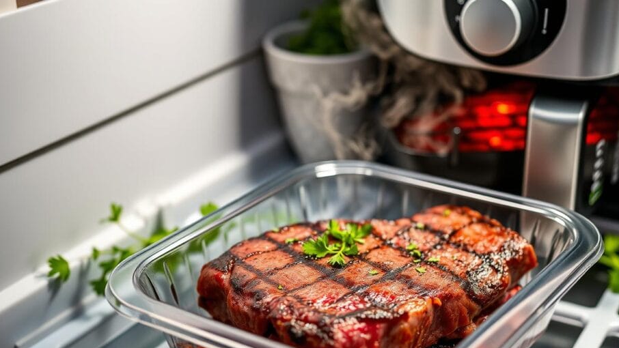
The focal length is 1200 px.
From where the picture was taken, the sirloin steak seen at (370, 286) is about 56.5 cm away.
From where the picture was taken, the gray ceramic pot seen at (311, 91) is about 75.5 cm away.
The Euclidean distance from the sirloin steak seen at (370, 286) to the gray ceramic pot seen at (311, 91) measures 22.1 cm.
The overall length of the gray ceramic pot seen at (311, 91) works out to 9.1 cm.
